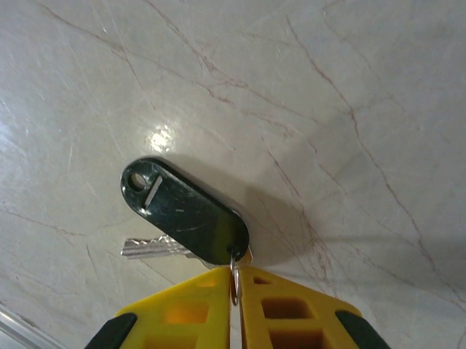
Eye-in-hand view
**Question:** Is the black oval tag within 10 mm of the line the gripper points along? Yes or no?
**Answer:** no

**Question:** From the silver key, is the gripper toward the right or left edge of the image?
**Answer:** right

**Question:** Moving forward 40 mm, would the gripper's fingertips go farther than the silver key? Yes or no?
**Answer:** yes

